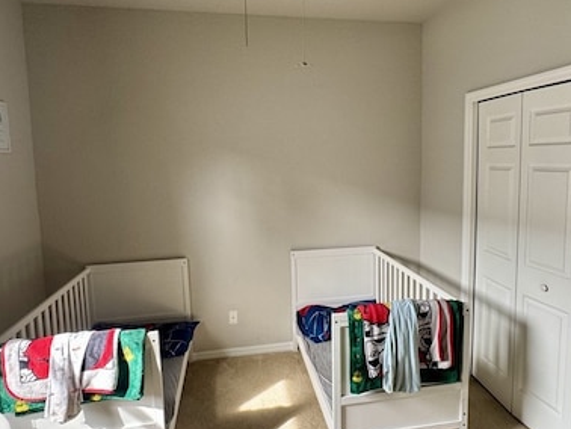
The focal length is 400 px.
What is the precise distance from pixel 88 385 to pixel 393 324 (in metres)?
1.30

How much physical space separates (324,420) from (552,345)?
1325 millimetres

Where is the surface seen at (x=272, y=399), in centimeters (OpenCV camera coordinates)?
(-7, 119, 262)

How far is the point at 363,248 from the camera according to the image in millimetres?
3182

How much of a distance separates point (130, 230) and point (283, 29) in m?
1.88

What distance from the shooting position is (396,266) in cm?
279

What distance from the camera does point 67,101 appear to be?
2761 mm

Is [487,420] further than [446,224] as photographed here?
No

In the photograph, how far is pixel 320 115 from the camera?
303 cm

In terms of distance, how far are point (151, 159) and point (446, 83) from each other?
7.26 ft

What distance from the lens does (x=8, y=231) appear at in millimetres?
2435

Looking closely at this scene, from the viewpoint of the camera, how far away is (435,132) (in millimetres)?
2960

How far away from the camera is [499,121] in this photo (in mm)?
2285

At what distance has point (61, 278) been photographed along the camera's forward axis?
116 inches

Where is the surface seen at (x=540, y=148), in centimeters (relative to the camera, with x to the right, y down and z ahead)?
(133, -35, 199)

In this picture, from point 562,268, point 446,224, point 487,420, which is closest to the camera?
point 562,268

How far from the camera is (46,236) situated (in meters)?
2.87

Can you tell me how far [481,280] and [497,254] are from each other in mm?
262

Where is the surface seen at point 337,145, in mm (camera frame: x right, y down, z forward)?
(421, -552, 3087)

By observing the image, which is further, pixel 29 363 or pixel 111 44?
pixel 111 44

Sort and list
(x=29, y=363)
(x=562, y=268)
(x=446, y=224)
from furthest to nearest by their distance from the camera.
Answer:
(x=446, y=224), (x=562, y=268), (x=29, y=363)

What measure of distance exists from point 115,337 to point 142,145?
163 centimetres

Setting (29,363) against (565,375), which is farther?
(565,375)
